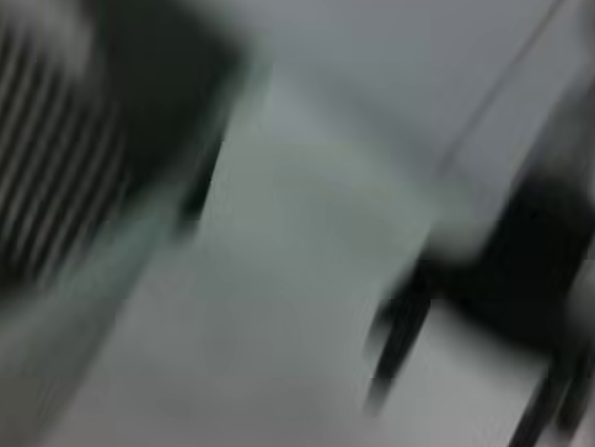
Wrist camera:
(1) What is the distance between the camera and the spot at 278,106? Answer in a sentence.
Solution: From where the picture was taken, the spot at 278,106 is about 0.683 meters away.
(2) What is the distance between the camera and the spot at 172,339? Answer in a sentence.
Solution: From where the picture was taken, the spot at 172,339 is about 0.420 meters away.
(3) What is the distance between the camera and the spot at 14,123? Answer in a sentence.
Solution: From where the picture was taken, the spot at 14,123 is about 0.387 meters away.
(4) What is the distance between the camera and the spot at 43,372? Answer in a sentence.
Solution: From where the picture was taken, the spot at 43,372 is about 0.298 meters away.
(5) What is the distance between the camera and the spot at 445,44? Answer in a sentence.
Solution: From where the picture was taken, the spot at 445,44 is about 0.837 meters away.
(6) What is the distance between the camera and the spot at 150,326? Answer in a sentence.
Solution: From where the picture was taken, the spot at 150,326 is about 0.418 meters away.
